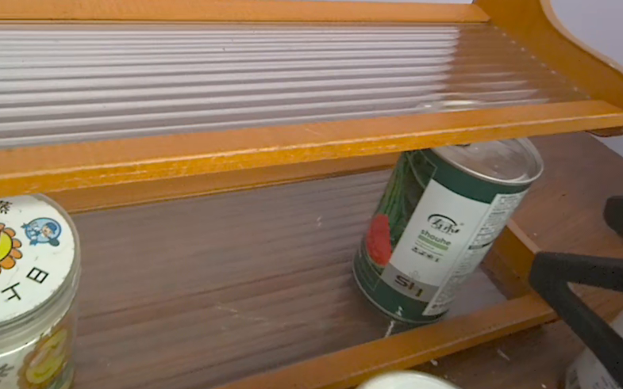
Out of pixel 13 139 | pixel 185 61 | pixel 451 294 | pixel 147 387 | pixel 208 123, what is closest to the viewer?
pixel 13 139

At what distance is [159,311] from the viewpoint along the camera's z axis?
0.335 meters

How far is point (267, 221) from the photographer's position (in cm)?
42.0

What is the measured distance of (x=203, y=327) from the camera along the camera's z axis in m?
0.339

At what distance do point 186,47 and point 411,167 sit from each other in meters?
0.146

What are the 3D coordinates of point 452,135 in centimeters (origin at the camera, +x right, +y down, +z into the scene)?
(7.0, -2.9, 28.8)

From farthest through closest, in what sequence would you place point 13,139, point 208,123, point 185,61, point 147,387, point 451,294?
1. point 451,294
2. point 147,387
3. point 185,61
4. point 208,123
5. point 13,139

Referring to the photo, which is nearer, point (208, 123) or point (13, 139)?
point (13, 139)

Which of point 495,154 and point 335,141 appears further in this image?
point 495,154

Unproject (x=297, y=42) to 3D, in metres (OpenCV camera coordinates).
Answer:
(-0.010, -0.086, 0.320)

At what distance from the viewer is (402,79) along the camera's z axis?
0.326 metres

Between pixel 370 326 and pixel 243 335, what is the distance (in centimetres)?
9.1

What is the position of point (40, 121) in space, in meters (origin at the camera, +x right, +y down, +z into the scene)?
(-0.113, -0.028, 0.205)

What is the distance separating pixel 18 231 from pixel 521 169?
26.6cm

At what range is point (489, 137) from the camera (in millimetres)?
305

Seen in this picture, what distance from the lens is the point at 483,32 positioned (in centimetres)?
41.4

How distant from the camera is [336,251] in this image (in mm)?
422

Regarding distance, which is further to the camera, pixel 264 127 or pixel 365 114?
pixel 365 114

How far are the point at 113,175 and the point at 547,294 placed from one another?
7.47 inches

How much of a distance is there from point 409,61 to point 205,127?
0.160 meters

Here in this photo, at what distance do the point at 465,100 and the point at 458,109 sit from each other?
0.030 metres

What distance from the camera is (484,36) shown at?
0.411 m

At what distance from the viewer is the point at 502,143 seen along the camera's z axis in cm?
33.2
